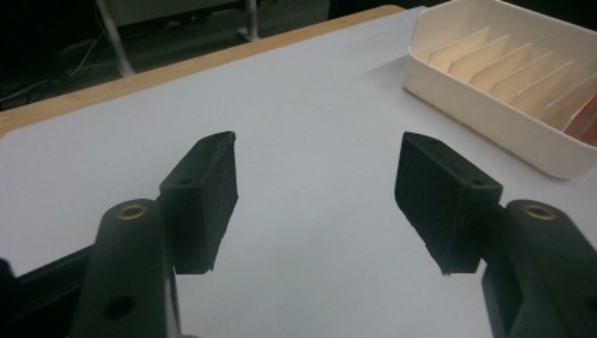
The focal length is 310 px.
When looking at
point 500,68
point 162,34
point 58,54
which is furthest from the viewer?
point 162,34

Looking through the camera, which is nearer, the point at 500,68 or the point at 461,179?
the point at 461,179

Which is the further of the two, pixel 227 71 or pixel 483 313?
pixel 227 71

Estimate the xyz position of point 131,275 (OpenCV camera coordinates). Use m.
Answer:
(-0.031, 0.019, 0.056)

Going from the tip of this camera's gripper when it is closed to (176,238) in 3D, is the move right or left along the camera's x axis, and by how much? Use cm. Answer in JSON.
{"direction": "left", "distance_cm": 3.6}

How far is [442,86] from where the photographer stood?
0.347 metres

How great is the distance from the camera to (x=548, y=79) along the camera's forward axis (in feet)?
1.087

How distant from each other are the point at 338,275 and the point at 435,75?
255 mm

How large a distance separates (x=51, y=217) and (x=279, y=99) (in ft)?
0.833

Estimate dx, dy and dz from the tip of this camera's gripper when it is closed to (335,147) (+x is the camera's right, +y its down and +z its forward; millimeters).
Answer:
(34, -19, 214)

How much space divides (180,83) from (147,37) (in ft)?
6.058

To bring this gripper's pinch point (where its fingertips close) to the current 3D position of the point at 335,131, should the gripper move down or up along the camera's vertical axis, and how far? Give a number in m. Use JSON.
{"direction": "up", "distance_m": 0.037}

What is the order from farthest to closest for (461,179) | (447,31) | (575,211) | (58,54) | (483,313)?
1. (58,54)
2. (447,31)
3. (575,211)
4. (483,313)
5. (461,179)

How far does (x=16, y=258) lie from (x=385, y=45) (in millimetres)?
520

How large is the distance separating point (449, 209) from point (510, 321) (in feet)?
0.092

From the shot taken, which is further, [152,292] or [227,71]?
[227,71]

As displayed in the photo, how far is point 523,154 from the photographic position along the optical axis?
0.312 meters

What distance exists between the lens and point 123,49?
1461 millimetres

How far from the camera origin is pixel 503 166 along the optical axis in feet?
1.034

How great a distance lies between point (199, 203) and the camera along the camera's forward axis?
76mm

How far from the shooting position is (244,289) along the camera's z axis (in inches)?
8.46

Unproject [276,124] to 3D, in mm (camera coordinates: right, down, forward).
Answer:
(-25, -50, 343)

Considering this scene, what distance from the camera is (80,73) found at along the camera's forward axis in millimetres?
1558

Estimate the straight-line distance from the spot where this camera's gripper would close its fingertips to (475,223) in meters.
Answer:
0.054

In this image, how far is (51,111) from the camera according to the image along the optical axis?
0.358m

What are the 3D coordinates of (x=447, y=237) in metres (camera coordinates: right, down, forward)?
(0.040, 0.018, 0.082)

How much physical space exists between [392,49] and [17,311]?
52.6 centimetres
